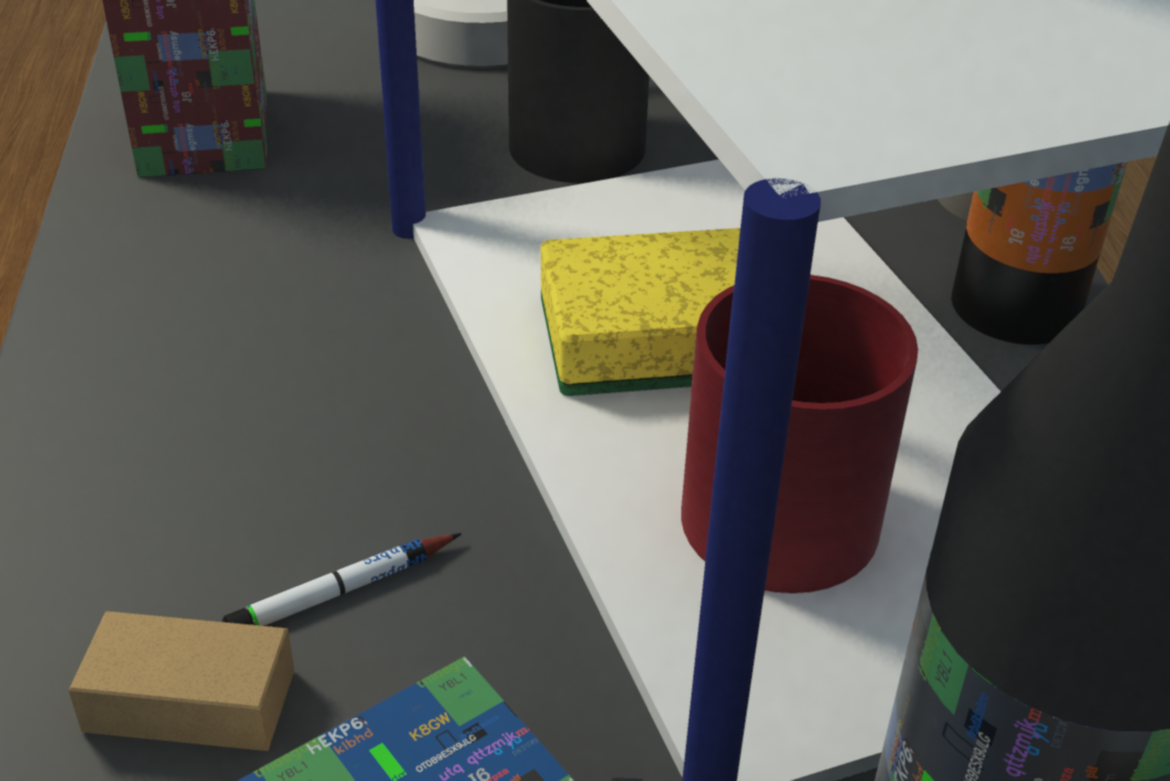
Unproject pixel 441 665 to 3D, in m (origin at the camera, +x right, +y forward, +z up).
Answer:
(-0.051, 0.525, -0.097)

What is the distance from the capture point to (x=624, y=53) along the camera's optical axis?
734mm

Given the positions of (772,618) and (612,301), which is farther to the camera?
(612,301)

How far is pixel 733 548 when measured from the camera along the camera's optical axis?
38.6 cm

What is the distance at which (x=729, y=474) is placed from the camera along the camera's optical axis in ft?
1.22

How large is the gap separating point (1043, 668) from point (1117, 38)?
173mm

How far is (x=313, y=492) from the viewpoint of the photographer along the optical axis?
0.59 m

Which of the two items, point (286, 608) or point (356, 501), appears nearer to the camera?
point (286, 608)

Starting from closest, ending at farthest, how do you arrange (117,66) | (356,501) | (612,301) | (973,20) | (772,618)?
(973,20) → (772,618) → (356,501) → (612,301) → (117,66)

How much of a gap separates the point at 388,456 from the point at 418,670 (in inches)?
4.46

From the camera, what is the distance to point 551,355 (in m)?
0.65

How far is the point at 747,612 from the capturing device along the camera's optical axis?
1.319 ft

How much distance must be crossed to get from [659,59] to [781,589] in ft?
0.77

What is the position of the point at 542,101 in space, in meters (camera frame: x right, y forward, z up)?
(-0.021, 0.748, 0.145)

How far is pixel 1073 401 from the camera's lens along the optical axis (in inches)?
11.86

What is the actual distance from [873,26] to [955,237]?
36.6 centimetres

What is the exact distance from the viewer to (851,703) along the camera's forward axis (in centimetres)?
50.5

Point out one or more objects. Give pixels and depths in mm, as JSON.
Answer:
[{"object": "pen", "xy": [338, 582], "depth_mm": 544}, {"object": "mug", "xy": [821, 437], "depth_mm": 495}]
